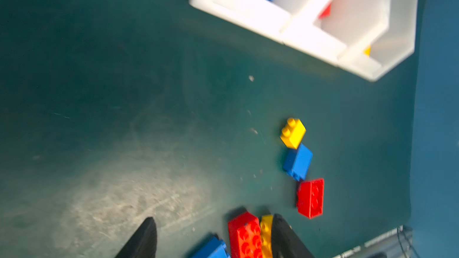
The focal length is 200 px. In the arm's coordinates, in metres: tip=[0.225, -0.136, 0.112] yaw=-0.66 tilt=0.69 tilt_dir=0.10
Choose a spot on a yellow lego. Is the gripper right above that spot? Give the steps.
Yellow lego: at (294, 130)
Spot straight below the gripper: (153, 161)
Error right in the image ≈ 0.181 m
Error up in the image ≈ 0.015 m
Image right, in the arm's axes = (cos(yaw), sin(yaw)) = (cos(-0.66), sin(-0.66)) = (0.790, -0.613)
Image up, in the arm's axes = (-sin(yaw), cos(yaw)) = (0.613, 0.790)
Move = error right * image right + error up * image up = 0.181 * (0.790, -0.613) + 0.015 * (0.613, 0.790) = (0.152, -0.099) m
Target = tip + move = (0.225, -0.136) + (0.152, -0.099) = (0.377, -0.235) m
Distance to move = sqrt(0.152^2 + (-0.099)^2) = 0.181 m
Lined up (within 0.02 m)? 0.181 >= 0.02, so no
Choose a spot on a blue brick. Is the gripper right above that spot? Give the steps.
Blue brick: at (298, 159)
Spot straight below the gripper: (153, 161)
Error right in the image ≈ 0.191 m
Error up in the image ≈ -0.021 m
Image right, in the arm's axes = (cos(yaw), sin(yaw)) = (cos(-0.66), sin(-0.66)) = (0.790, -0.613)
Image up, in the arm's axes = (-sin(yaw), cos(yaw)) = (0.613, 0.790)
Move = error right * image right + error up * image up = 0.191 * (0.790, -0.613) + (-0.021) * (0.613, 0.790) = (0.138, -0.134) m
Target = tip + move = (0.225, -0.136) + (0.138, -0.134) = (0.363, -0.270) m
Distance to move = sqrt(0.138^2 + (-0.134)^2) = 0.192 m
Lined up (within 0.02 m)? 0.192 >= 0.02, so no
